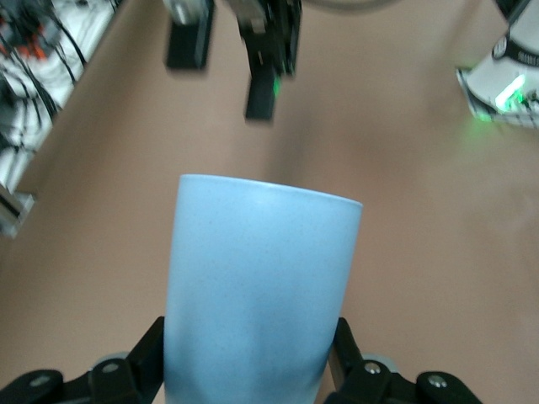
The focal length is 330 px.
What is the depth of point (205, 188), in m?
0.104
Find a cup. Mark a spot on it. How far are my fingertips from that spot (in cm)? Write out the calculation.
Where the fingertips would meet: pixel (251, 329), depth ≈ 16.4 cm
Cup: pixel (261, 257), depth ≈ 10.1 cm
Forward = object depth − fingertip depth = 10.1 − 16.4 = -6.3 cm
Right of the fingertips ≈ 0.7 cm
Down from the fingertips ≈ -4.6 cm
Total distance = √(forward² + right² + down²) = √((-6.3)² + 0.7² + (-4.6)²) = 7.8 cm
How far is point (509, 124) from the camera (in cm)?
79.6
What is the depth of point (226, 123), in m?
0.672
